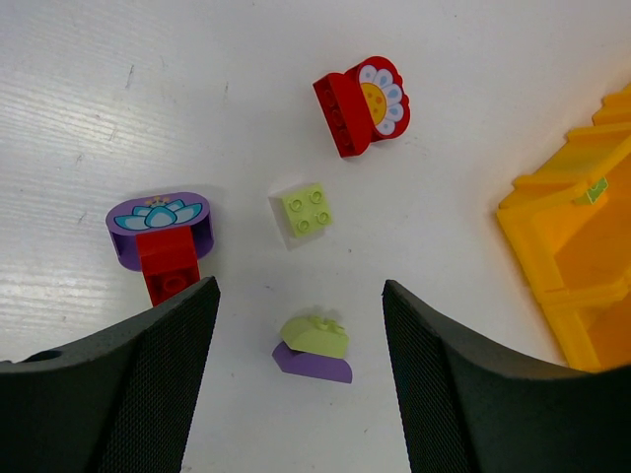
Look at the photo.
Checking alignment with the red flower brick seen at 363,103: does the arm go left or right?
right
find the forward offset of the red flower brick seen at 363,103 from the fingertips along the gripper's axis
approximately 18.3 cm
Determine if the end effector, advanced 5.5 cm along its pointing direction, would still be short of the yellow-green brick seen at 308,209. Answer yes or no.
yes
